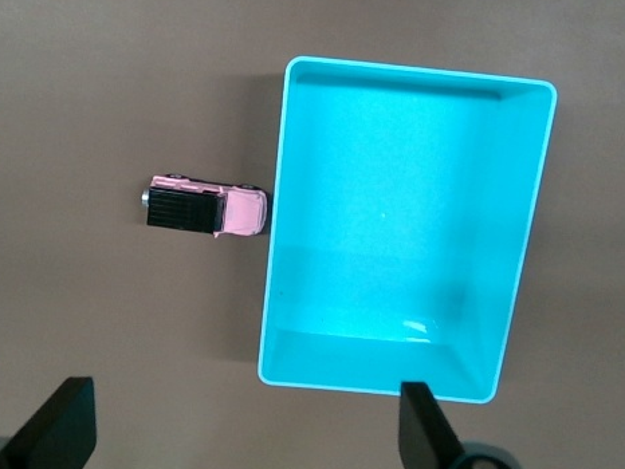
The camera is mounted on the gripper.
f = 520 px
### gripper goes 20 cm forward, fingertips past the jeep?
no

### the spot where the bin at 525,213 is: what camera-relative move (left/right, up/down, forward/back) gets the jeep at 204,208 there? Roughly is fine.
29 cm right, then 0 cm down, then 8 cm back

